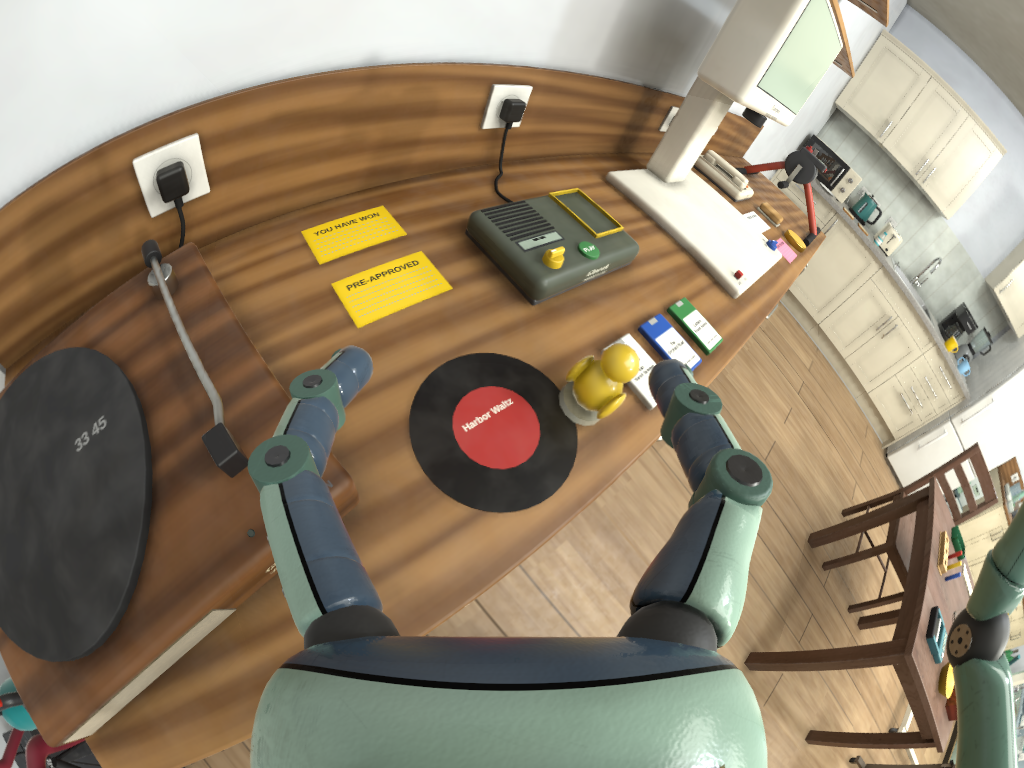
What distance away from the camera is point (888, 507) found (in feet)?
3.565

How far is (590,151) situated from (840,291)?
98.52 inches

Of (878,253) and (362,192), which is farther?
(878,253)

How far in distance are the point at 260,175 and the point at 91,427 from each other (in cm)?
36.2

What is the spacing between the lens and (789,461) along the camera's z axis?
5.566ft

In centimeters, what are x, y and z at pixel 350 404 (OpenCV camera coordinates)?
(-15.6, 2.0, 35.7)

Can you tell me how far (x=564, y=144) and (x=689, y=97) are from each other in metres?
0.302

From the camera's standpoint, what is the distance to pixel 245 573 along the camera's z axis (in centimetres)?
20.0

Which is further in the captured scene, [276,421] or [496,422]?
[496,422]

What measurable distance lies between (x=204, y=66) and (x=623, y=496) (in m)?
1.535

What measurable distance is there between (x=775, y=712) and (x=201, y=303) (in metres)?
2.190

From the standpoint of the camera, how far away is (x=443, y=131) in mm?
519

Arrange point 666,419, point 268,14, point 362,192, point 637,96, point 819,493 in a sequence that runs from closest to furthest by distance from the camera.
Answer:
1. point 666,419
2. point 268,14
3. point 362,192
4. point 637,96
5. point 819,493

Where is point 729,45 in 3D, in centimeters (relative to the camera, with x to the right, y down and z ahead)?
(34.5, -53.7, 38.6)

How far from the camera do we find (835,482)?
1744mm

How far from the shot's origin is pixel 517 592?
108.5 cm

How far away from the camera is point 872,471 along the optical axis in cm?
193.7

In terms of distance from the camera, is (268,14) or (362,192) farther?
(362,192)

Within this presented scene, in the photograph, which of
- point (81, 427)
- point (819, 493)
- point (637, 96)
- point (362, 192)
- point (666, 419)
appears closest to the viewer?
point (666, 419)

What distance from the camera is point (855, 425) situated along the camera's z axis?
6.917ft

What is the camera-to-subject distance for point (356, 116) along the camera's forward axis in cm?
40.5

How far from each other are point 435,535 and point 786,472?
2.025 m

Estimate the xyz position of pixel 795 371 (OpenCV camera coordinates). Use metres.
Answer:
(1.871, -0.083, 2.118)
